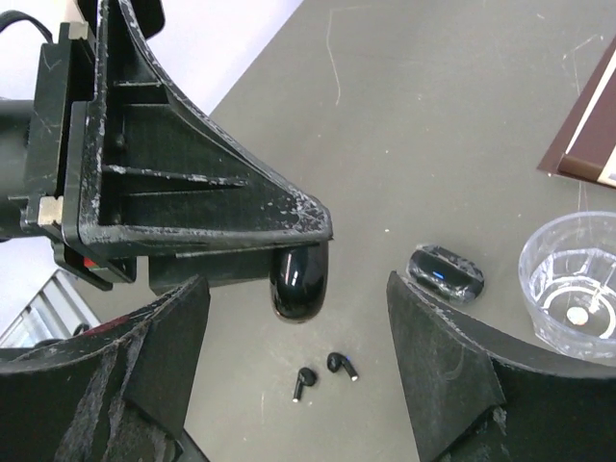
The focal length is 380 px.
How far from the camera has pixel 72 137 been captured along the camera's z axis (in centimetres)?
11.8

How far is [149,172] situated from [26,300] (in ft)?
2.089

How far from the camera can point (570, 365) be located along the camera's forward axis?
0.069 m

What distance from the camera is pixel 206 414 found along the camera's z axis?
15.02 inches

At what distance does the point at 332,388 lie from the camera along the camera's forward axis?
34.1 centimetres

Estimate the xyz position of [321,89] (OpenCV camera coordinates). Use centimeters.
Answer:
(2.1, -21.2, 55.3)

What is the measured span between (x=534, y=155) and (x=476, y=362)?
0.361 m

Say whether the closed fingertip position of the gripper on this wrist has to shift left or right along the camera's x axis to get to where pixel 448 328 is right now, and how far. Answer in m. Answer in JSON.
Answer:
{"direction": "right", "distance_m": 0.039}

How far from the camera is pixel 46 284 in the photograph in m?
0.612

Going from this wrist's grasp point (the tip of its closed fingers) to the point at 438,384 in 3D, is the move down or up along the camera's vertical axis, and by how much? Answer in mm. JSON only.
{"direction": "down", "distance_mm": 18}

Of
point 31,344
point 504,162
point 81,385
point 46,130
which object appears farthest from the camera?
point 31,344

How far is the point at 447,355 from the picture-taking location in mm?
91

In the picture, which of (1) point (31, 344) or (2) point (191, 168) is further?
(1) point (31, 344)

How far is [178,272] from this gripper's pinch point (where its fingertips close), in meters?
0.061

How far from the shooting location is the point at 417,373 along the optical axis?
0.113 metres

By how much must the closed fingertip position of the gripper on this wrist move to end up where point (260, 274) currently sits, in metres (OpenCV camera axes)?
(-0.019, -0.001, 0.031)

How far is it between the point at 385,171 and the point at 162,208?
33.9 centimetres

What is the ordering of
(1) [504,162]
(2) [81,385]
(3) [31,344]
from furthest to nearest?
(3) [31,344]
(1) [504,162]
(2) [81,385]

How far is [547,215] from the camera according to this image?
0.335 meters

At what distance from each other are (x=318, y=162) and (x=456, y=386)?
42.0 centimetres

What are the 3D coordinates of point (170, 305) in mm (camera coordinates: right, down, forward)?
(-39, 20, 107)

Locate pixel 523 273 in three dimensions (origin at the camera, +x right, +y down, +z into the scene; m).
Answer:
(0.136, 0.025, 0.236)

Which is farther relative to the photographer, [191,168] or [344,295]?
[344,295]

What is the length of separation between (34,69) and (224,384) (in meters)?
0.475

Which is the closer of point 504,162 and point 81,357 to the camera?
point 81,357

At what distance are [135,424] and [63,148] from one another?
0.301 ft

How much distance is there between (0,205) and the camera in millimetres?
133
